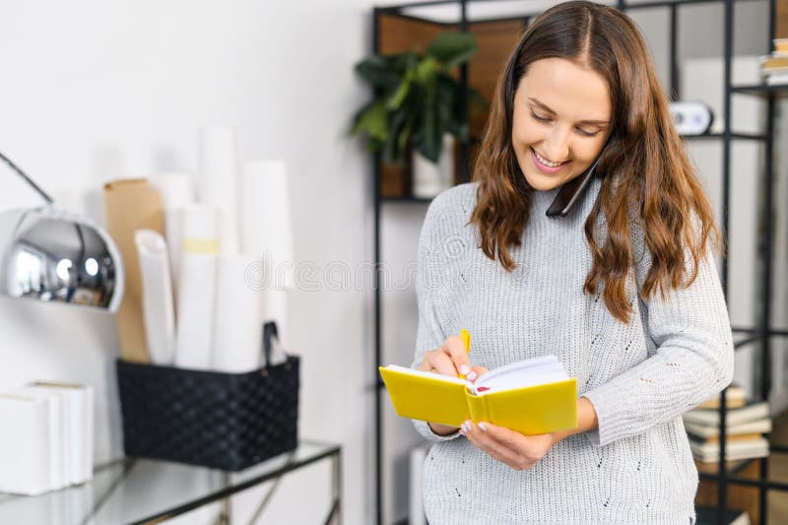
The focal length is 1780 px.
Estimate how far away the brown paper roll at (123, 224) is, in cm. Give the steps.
Endpoints: (133, 178), (149, 361)
Real span ≈ 34.3 cm
Span in the image = √((149 - 133)² + (361 - 178)²) = 184 px
Distance from the camera = focal length · real span / span in the image = 1780 · 34.3 / 184 = 331.8 cm
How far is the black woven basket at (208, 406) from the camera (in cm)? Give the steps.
Endpoints: (118, 394), (299, 394)
Real span ≈ 33.8 cm
Span in the image = 299 - 118 = 181 px
Distance from the camera = focal length · real span / span in the image = 1780 · 33.8 / 181 = 332.4 cm
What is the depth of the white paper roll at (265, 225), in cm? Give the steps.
Endpoints: (273, 160), (272, 288)
Real span ≈ 25.1 cm
Span in the image = √((273 - 272)² + (288 - 160)²) = 128 px
Distance from the camera = focal length · real span / span in the image = 1780 · 25.1 / 128 = 349.0 cm
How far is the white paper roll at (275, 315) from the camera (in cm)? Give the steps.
Endpoints: (284, 289), (284, 348)
Real span ≈ 11.4 cm
Span in the image = 348 - 289 = 59 px
Distance from the camera = focal length · real span / span in the image = 1780 · 11.4 / 59 = 343.9 cm
